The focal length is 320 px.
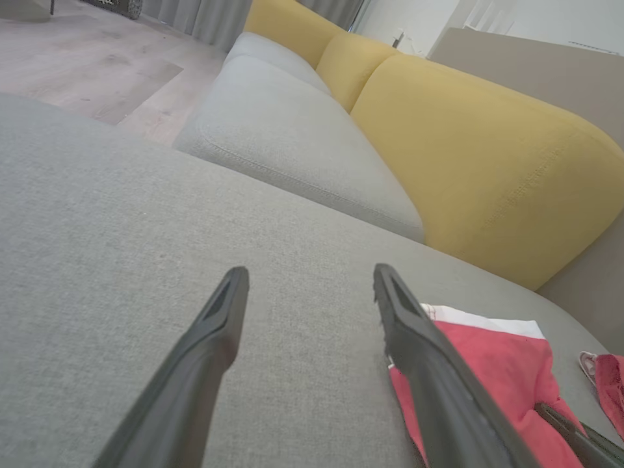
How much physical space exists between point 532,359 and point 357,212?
43.2 cm

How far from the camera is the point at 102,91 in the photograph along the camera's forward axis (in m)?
1.292

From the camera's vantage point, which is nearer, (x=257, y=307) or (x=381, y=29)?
(x=257, y=307)

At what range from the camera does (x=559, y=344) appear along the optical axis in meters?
0.438

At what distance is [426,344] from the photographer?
0.074 metres

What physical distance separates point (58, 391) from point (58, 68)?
1645 mm

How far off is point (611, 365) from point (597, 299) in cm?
43.0

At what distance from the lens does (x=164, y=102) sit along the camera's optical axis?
1509 millimetres

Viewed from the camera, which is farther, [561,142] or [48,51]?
[48,51]

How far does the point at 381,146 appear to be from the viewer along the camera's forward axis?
116.4 cm

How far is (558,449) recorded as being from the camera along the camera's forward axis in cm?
21.8

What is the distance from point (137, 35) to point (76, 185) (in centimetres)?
264.4

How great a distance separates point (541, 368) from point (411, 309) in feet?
0.863

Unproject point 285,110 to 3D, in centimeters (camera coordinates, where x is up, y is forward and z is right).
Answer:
(32.2, 83.9, -6.8)

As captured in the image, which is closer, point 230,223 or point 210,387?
point 210,387

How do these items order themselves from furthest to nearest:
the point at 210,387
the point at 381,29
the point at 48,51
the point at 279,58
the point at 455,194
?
the point at 381,29, the point at 279,58, the point at 48,51, the point at 455,194, the point at 210,387

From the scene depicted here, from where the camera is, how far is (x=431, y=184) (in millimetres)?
839

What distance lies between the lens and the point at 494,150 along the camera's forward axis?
2.274 feet

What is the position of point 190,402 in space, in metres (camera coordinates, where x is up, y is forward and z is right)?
(-0.033, 0.060, -0.024)

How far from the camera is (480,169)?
0.708 metres

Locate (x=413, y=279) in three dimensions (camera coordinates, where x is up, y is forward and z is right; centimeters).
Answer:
(-5.5, 37.6, 12.0)

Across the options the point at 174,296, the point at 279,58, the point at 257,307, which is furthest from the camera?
the point at 279,58

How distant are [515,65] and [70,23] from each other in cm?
231.5
